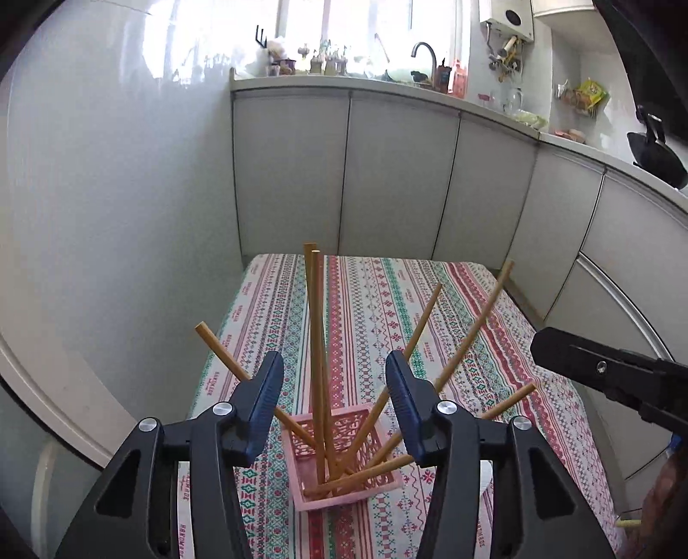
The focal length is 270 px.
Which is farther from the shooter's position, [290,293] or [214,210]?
[214,210]

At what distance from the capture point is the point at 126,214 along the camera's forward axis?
13.23 inches

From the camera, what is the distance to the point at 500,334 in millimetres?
426

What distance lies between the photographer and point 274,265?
1.823ft

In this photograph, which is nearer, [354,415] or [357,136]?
[354,415]

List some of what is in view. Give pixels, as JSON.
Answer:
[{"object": "pink basket", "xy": [344, 456]}, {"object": "longest", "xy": [477, 327]}]

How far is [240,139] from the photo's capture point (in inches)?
30.53

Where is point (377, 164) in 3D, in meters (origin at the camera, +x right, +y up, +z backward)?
(0.145, 0.444, -0.850)

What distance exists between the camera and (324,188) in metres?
0.903

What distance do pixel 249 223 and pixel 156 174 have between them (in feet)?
1.880

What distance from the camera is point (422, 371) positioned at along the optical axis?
36.2 centimetres

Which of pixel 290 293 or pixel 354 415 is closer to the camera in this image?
pixel 354 415

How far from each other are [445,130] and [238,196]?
801mm

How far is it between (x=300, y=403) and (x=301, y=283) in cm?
25.8

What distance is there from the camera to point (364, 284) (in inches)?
20.59

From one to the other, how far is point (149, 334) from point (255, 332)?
0.252 metres

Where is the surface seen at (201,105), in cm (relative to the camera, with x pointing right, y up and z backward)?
(-35.6, 48.6, -50.2)

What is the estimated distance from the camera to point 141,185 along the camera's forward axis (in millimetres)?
362
